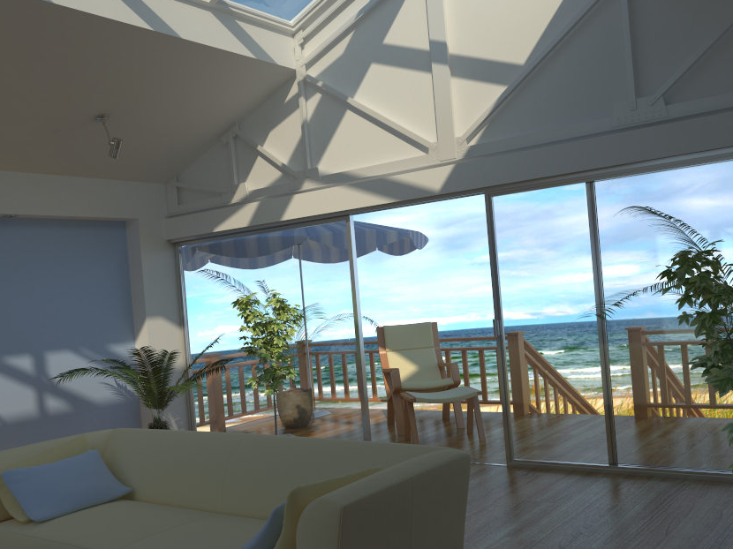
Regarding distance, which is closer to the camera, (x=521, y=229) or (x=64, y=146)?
(x=521, y=229)

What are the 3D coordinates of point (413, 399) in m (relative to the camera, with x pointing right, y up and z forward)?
(0.39, -1.04, 6.47)

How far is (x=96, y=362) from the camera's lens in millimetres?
6751

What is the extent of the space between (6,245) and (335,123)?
2929 mm

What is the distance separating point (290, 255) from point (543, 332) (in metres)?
2.45

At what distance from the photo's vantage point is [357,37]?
6322 mm

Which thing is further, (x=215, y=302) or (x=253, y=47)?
(x=215, y=302)

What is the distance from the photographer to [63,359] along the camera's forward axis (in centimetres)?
689

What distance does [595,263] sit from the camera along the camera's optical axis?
5161 millimetres

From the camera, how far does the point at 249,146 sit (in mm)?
7073

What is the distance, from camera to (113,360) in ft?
22.4

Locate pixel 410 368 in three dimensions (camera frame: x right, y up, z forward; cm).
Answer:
(44, -94, 778)

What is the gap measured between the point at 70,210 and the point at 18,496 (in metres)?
3.63

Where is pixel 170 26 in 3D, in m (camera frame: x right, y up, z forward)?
(-1.39, 1.76, 5.59)

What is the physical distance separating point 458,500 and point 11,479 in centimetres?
218

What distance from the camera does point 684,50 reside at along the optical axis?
15.8 ft

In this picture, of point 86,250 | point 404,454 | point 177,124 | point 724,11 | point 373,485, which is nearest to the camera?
point 373,485

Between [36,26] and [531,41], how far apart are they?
325cm

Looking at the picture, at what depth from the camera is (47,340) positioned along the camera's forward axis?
22.3ft

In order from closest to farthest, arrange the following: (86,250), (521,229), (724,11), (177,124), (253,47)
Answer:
(724,11) < (521,229) < (253,47) < (177,124) < (86,250)

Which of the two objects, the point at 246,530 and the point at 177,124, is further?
the point at 177,124

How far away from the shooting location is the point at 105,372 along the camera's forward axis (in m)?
6.35

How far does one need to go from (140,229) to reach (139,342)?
1.08 m
